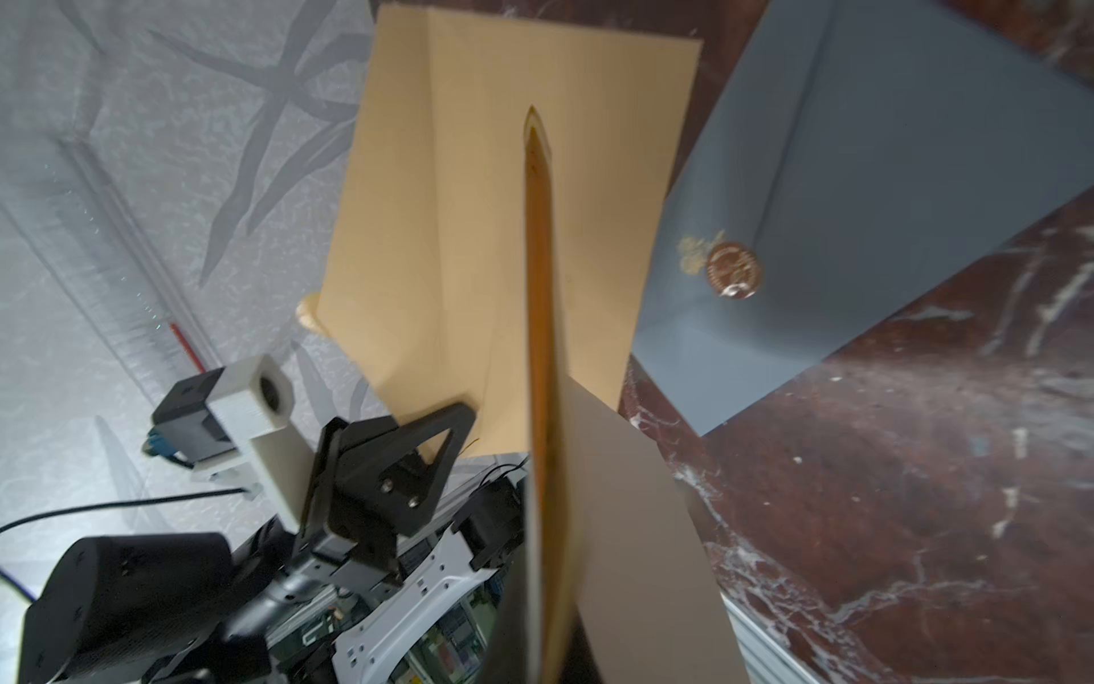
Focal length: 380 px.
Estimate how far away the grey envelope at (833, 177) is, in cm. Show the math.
Physical size: about 11.6 cm
Opposite edges: (748, 44), (912, 299)
Size in the image = sqrt((912 - 748)^2 + (299 - 44)^2) = 303 px
Depth = focal length * physical size / size in the image = 380 * 11.6 / 303 = 14.5 cm
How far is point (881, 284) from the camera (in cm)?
15.5
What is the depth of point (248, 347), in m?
0.550
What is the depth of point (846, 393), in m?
0.184
